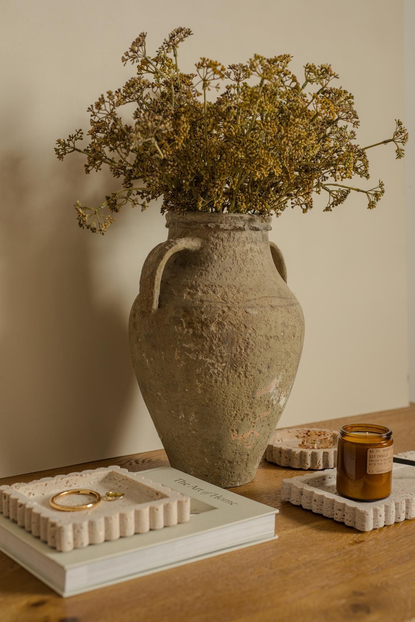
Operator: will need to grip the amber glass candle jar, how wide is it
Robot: 7 cm
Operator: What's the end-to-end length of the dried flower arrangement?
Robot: 46 cm
